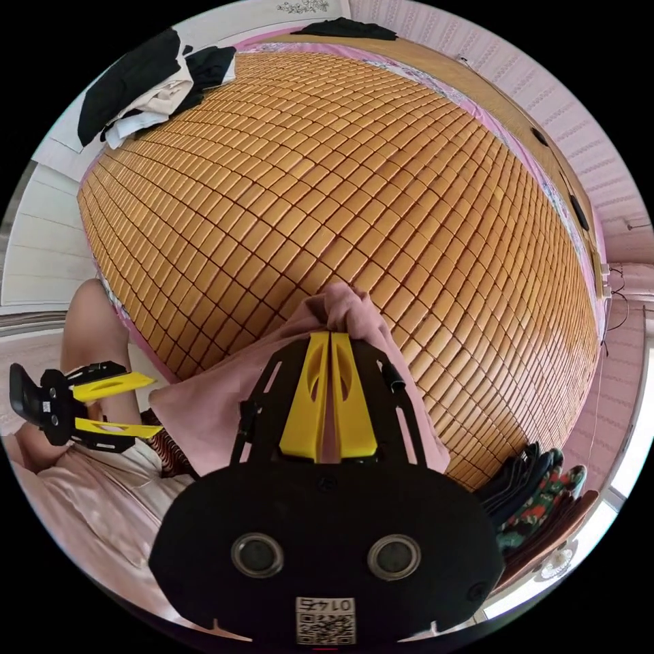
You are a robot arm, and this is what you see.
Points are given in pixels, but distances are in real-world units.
Going straight from the spot at (x=437, y=309) to the spot at (x=278, y=229) covers 20.9cm.
The estimated depth of the spot at (x=436, y=225) from the camera is 20.8cm.
Along the camera's viewing axis, the spot at (x=316, y=221) is 19.8cm out.
The spot at (x=437, y=309) has a depth from the camera of 20.8cm.
A string stretched from the spot at (x=436, y=225) to the spot at (x=369, y=171) would measure 11.5cm.
The distance of the spot at (x=447, y=349) from the spot at (x=316, y=221) is about 22.0cm.
